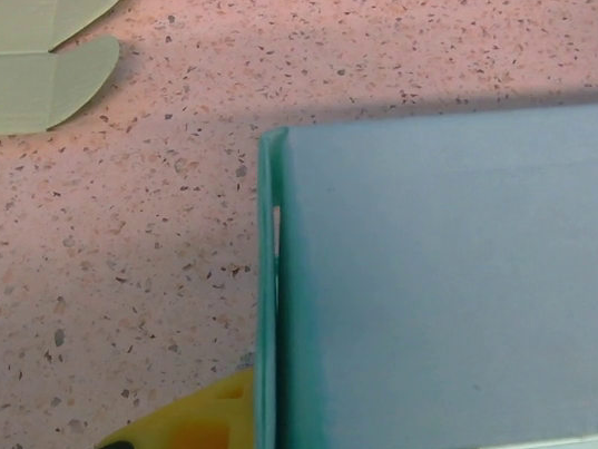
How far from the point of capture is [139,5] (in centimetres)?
19.5

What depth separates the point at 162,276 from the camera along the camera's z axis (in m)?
0.15

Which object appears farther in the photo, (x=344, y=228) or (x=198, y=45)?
(x=198, y=45)

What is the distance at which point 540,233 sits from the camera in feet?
0.29

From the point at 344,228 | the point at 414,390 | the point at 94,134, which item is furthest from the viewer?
the point at 94,134

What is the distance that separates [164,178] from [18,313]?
0.223ft

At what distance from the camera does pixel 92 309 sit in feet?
0.47

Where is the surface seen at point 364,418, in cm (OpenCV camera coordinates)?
(1.0, 2.8, 6.2)

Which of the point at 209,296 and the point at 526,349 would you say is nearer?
the point at 526,349

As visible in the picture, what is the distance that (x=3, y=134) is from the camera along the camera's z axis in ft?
0.52

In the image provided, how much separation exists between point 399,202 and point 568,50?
161mm

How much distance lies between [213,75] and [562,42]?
6.10 inches

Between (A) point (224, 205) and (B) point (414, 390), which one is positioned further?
(A) point (224, 205)

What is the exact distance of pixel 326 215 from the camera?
8.8 centimetres

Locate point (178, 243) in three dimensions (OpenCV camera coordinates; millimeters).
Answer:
(-43, 7, 152)

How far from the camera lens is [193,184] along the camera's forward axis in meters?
0.16

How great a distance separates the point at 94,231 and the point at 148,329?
4.2 centimetres

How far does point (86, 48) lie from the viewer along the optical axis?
0.17 m

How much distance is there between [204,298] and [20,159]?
9.2 cm

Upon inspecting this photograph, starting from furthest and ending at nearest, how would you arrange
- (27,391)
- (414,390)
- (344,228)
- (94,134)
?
(94,134), (27,391), (344,228), (414,390)

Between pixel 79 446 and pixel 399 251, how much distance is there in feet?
0.37

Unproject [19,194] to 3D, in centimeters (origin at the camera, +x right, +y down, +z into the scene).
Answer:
(-10.4, -1.1, 15.6)

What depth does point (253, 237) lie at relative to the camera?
155mm
